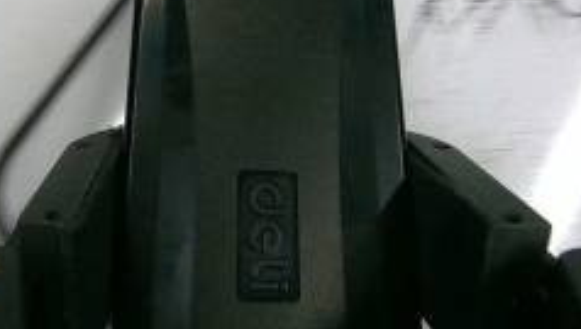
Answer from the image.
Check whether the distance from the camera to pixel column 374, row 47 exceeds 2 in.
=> Yes.
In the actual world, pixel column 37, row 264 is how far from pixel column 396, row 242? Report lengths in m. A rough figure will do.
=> I get 0.05 m.
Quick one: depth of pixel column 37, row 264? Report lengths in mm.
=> Approximately 60 mm.
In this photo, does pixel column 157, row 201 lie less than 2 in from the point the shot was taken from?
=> No.
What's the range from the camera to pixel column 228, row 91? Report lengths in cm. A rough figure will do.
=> 8 cm or so.
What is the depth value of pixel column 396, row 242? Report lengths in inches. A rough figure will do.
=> Close to 3 in.
